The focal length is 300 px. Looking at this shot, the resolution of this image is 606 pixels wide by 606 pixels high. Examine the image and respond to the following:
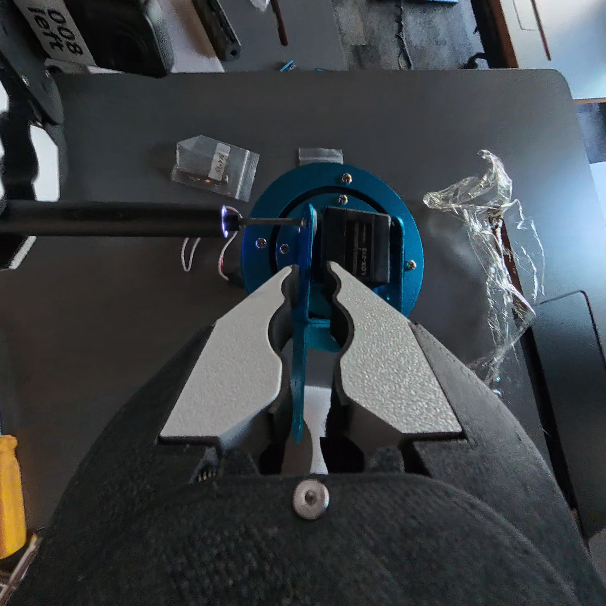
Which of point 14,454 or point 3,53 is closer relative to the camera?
point 3,53

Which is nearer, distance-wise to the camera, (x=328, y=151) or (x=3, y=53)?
(x=3, y=53)

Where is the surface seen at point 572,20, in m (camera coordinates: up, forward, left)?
(1.121, 1.083, -1.071)

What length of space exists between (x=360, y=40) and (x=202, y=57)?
4.408ft

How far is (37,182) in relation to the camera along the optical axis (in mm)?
168

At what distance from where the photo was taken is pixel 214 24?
0.684 metres

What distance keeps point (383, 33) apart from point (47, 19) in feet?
6.769

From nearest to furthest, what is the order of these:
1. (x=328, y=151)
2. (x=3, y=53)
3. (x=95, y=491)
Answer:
1. (x=95, y=491)
2. (x=3, y=53)
3. (x=328, y=151)

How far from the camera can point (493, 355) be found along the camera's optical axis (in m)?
0.288

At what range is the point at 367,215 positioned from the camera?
159 mm

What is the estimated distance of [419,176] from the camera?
11.43 inches

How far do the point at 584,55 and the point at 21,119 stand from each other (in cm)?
180.0

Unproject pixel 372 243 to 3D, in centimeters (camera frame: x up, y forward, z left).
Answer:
(3.3, 15.8, -3.8)

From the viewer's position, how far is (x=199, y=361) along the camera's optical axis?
84 millimetres

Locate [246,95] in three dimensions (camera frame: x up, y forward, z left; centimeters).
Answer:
(18.1, 25.3, 4.8)

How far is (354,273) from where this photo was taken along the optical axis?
155 millimetres

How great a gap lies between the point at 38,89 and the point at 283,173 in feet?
0.536

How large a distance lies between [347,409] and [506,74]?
449mm

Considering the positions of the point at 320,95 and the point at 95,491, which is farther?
the point at 320,95

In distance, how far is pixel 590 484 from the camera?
0.321 m

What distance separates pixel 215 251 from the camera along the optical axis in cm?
24.2

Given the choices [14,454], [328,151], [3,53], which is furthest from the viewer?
[328,151]

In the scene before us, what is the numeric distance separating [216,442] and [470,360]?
297mm
